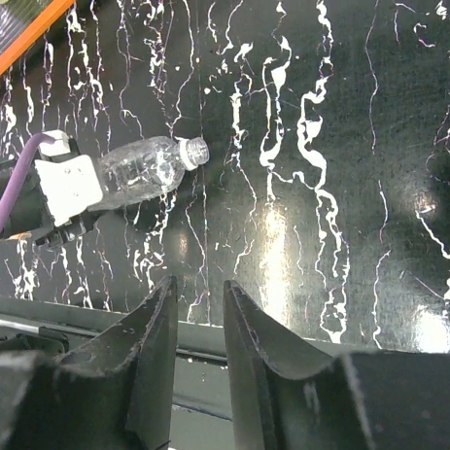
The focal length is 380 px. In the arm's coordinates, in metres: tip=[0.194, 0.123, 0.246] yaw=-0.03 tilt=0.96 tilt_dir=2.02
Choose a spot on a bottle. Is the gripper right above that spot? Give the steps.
Bottle: at (145, 169)
Spot straight below the gripper: (342, 244)
Gap right in the image ≈ -0.166 m
Gap up in the image ≈ 0.072 m
Image right, in the arm's axes = (cos(yaw), sin(yaw)) = (cos(-0.03), sin(-0.03)) = (1.000, -0.030)
Image up, in the arm's axes = (-sin(yaw), cos(yaw)) = (0.030, 1.000)
Move = gap right * image right + gap up * image up = -0.166 * (1.000, -0.030) + 0.072 * (0.030, 1.000) = (-0.164, 0.077) m
Target = tip + move = (0.194, 0.123) + (-0.164, 0.077) = (0.030, 0.200) m
Distance to move = sqrt((-0.164)^2 + 0.077^2) = 0.181 m
Lined up (within 0.02 m)? 0.181 >= 0.02, so no
